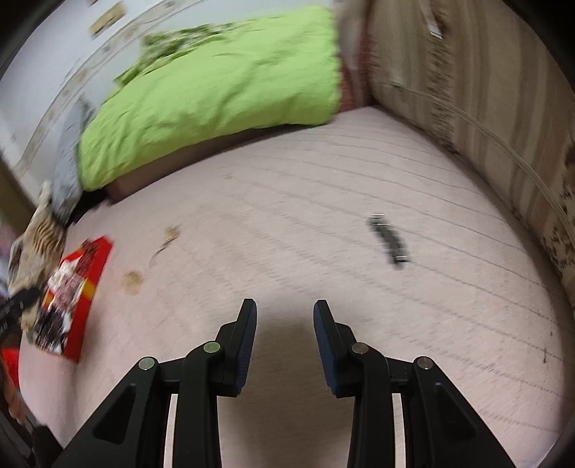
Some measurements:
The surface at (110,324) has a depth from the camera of 24 centimeters.
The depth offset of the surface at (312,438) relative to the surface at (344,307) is -6 centimeters.
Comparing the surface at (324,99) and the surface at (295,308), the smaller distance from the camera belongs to the surface at (295,308).
